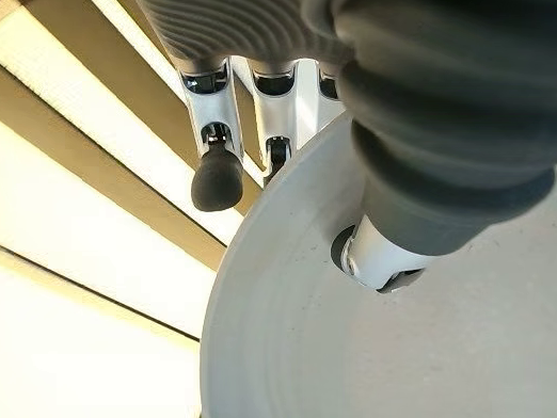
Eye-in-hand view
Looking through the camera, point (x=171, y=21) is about three inches away.
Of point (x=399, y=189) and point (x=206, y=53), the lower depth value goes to point (x=399, y=189).
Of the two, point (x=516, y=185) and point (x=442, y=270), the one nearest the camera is point (x=516, y=185).
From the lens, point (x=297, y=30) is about three inches away.
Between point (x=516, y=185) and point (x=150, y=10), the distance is four inches.
